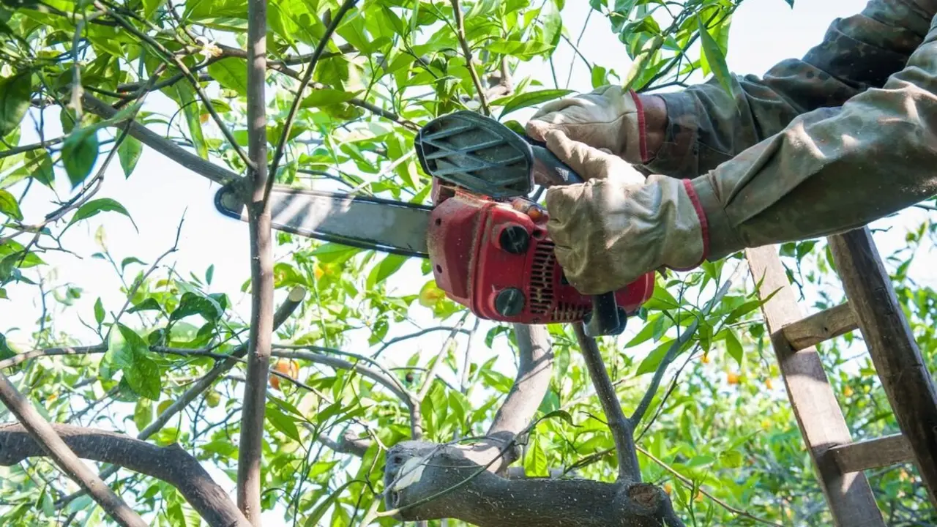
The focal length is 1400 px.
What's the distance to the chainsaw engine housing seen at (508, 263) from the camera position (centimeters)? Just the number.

160

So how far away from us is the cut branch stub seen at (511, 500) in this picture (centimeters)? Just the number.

151

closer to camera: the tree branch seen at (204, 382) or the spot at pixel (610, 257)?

spot at pixel (610, 257)

